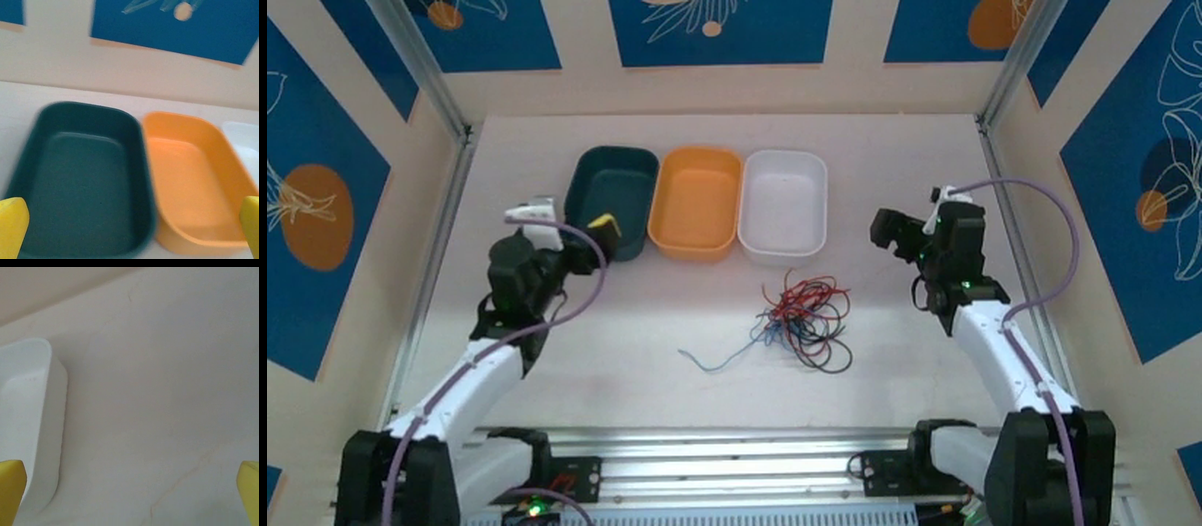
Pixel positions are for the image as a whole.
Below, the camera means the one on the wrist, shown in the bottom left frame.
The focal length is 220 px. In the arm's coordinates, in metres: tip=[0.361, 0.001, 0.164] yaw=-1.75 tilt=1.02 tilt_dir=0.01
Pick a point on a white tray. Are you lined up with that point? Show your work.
White tray: at (4, 411)
Spot straight below the gripper: (174, 498)
Error right in the image ≈ -0.262 m
Error up in the image ≈ 0.131 m
Image right, in the arm's axes = (cos(yaw), sin(yaw)) = (cos(-1.75), sin(-1.75)) = (-0.178, -0.984)
Image up, in the arm's axes = (-sin(yaw), cos(yaw)) = (0.984, -0.178)
Move = error right · image right + error up · image up = -0.262 · (-0.178, -0.984) + 0.131 · (0.984, -0.178) = (0.176, 0.234) m
New position = tip + move = (0.361, 0.001) + (0.176, 0.234) = (0.537, 0.235) m
Length of the move = √(0.176² + 0.234²) = 0.293 m
Lined up (within 0.02 m)? 0.293 ≥ 0.02, so no
